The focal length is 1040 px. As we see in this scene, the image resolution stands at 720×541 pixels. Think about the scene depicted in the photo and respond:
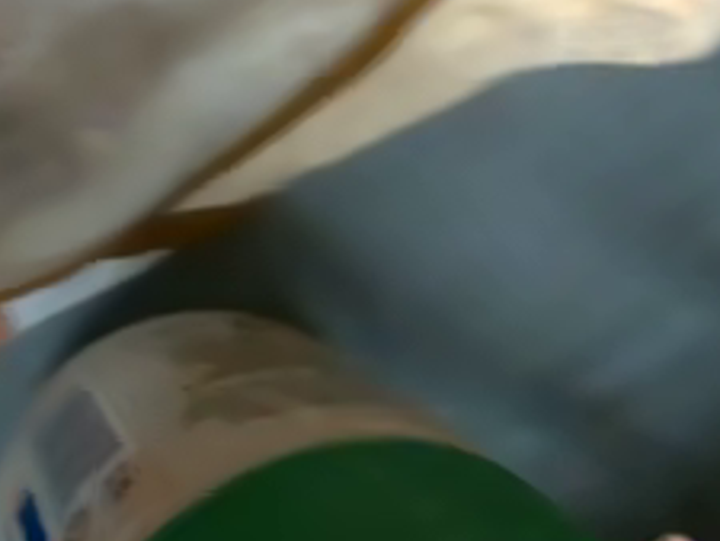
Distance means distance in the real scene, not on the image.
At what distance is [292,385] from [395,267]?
0.048 m

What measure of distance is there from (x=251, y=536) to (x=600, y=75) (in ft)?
0.348

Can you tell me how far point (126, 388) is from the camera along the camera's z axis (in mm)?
137

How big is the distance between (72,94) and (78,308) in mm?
47

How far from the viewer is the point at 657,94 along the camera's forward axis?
17.9 centimetres

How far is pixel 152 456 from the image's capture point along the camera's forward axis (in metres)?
0.119

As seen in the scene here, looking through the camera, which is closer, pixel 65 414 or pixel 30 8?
pixel 30 8

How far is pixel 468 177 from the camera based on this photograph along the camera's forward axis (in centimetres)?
17.4

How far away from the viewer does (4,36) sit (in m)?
0.119

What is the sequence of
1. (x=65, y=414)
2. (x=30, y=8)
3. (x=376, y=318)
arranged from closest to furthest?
(x=30, y=8), (x=65, y=414), (x=376, y=318)

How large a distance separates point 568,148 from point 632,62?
16 millimetres

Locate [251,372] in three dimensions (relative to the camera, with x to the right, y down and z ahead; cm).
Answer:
(-1.5, 1.3, 13.6)

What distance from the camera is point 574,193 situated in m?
0.180

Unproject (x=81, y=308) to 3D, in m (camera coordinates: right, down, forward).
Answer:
(-0.045, 0.006, 0.163)

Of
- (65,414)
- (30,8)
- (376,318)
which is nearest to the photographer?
(30,8)

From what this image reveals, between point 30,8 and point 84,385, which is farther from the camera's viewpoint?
point 84,385

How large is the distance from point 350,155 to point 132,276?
4.0cm

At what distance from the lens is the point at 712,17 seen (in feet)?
0.568

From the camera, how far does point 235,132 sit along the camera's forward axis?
14.6 cm

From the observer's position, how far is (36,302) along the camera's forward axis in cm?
14.1

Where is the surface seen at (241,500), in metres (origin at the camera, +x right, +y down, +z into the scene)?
(-0.012, 0.023, 0.105)
